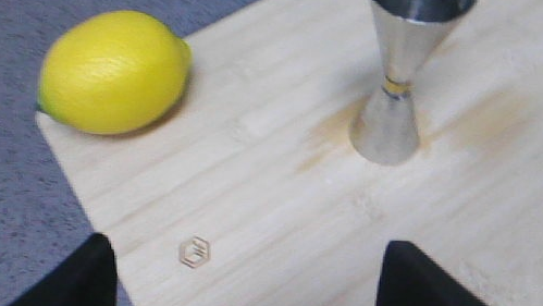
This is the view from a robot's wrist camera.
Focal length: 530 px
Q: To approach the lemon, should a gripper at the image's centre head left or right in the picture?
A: left
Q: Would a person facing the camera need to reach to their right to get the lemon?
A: yes
